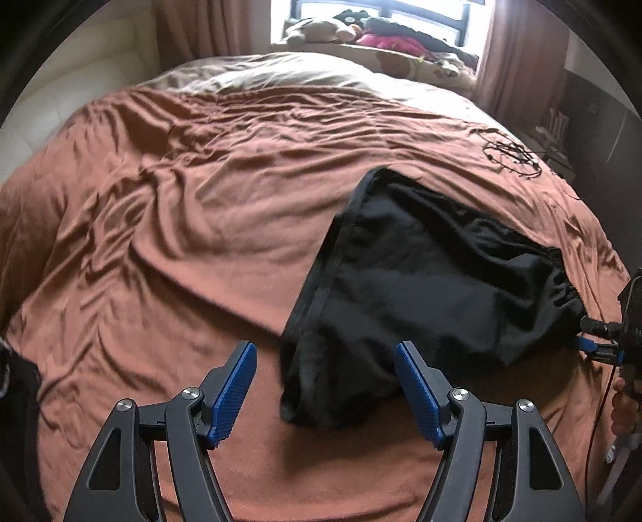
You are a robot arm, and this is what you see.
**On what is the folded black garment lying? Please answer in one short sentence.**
The folded black garment is lying on the bed.

**From this vantage point, how far off is the spot at (x=468, y=173)? No need to be exact.**
34 centimetres, roughly.

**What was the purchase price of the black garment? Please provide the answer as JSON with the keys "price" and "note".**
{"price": null, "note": "The price cannot be determined from the photo."}

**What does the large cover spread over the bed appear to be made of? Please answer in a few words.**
Soft woven fabric

**Is it the case that the spot near (x=180, y=224) is closer to the camera than the spot near (x=421, y=289)? Yes or no?**
no

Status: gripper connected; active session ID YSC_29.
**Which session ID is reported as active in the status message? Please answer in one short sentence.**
The active session ID is YSC_29.

